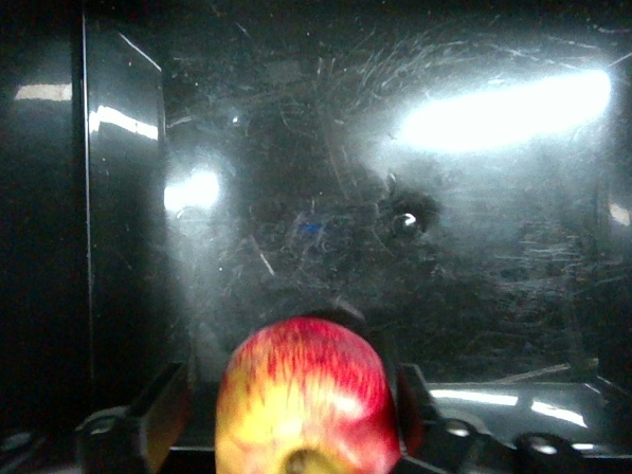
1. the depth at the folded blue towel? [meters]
No folded blue towel visible.
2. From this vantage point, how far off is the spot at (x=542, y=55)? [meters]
About 0.181 m.
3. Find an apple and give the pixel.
(x=303, y=403)
